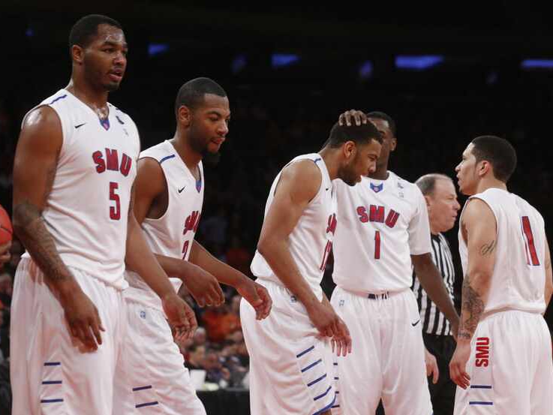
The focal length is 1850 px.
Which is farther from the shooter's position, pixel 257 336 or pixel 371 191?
pixel 371 191

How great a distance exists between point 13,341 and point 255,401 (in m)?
3.48

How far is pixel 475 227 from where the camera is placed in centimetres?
1185

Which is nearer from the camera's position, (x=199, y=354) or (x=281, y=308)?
(x=281, y=308)

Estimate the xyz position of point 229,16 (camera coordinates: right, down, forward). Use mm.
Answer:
(-971, -3992, 38620)

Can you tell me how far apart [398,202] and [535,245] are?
1.77 metres

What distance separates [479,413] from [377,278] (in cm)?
191

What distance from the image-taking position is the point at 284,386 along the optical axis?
1121 cm

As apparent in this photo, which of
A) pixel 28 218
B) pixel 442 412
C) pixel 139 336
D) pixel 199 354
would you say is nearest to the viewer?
pixel 28 218

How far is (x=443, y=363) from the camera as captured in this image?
51.8 feet

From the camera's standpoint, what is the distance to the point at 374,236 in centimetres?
1336

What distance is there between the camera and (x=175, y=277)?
10.1 metres

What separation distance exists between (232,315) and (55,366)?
18.1 m

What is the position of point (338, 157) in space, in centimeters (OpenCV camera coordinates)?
(40, -33, 1214)

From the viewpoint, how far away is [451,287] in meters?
16.2

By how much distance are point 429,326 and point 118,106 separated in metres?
21.5

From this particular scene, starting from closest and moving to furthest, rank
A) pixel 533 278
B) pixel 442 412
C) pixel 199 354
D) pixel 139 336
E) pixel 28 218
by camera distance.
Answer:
pixel 28 218 → pixel 139 336 → pixel 533 278 → pixel 442 412 → pixel 199 354

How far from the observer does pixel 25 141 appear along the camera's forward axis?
8165 millimetres

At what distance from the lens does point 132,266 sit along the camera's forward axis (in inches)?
363

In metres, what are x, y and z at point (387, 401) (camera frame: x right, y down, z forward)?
(0.77, 1.35, 12.90)

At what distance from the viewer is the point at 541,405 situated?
11.9 m

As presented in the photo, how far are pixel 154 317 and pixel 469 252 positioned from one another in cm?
260

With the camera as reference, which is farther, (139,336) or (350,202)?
(350,202)
